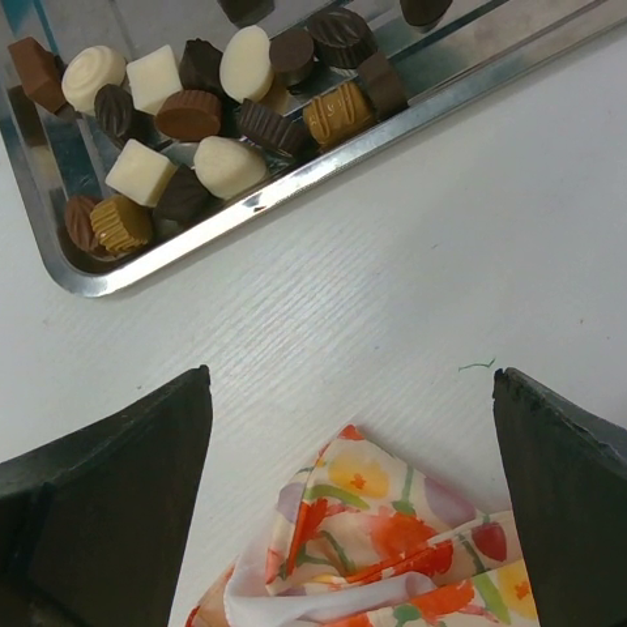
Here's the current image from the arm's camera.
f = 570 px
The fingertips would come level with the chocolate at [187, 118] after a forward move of 6.8 inches.
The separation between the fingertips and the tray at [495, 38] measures 8.0 inches.
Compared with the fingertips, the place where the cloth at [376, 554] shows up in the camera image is lower.
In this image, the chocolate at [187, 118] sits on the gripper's left.
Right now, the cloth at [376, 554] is 5.0 inches from the gripper tips.
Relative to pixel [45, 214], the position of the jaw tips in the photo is lower.
